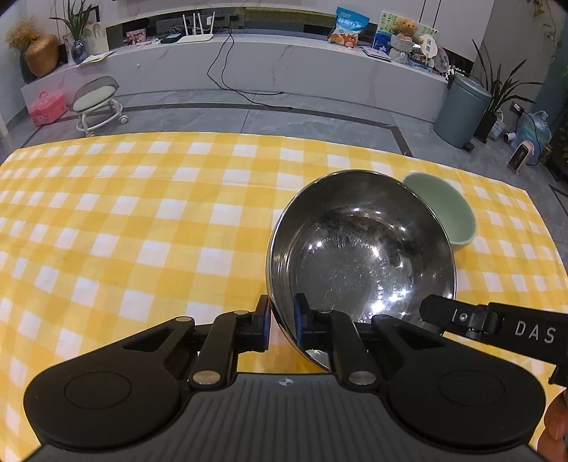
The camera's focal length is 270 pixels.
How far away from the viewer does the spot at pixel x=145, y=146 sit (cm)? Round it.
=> approx. 32 cm
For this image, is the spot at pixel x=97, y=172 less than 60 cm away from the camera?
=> yes
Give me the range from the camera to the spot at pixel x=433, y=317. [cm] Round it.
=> approx. 13 cm
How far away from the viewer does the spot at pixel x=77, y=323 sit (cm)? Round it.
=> approx. 17 cm
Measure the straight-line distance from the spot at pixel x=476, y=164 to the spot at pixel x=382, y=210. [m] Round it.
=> approx. 1.43 m
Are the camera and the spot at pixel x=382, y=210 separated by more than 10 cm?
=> yes
